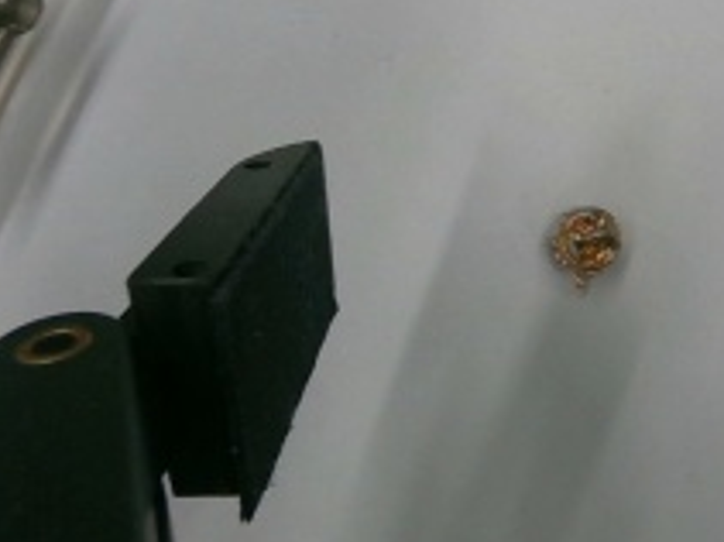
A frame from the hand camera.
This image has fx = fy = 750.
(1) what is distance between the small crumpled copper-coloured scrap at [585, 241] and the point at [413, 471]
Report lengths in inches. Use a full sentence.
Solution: The distance from the small crumpled copper-coloured scrap at [585, 241] to the point at [413, 471] is 2.1 in.
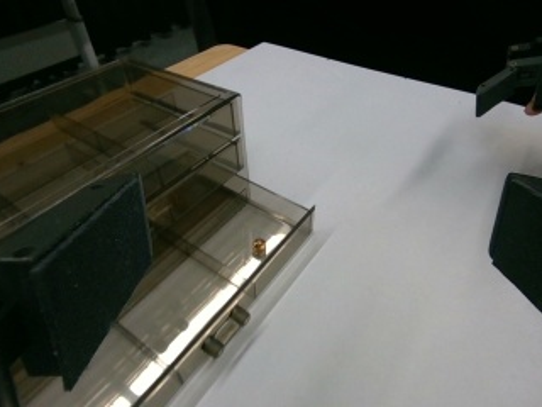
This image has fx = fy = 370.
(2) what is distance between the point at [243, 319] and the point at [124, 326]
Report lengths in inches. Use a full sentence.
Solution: The distance from the point at [243, 319] to the point at [124, 326] is 3.2 in.
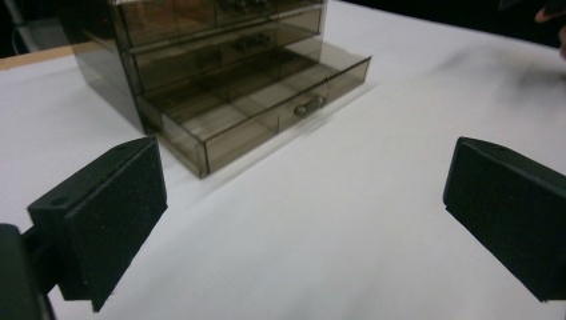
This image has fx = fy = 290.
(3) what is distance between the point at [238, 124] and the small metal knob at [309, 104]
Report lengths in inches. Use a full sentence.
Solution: The distance from the point at [238, 124] to the small metal knob at [309, 104] is 3.2 in.
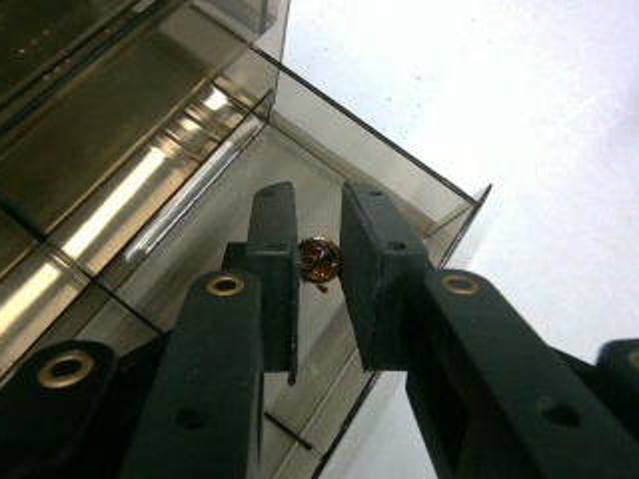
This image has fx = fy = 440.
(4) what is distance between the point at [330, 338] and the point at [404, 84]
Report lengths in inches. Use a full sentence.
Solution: The distance from the point at [330, 338] to the point at [404, 84] is 3.9 in.
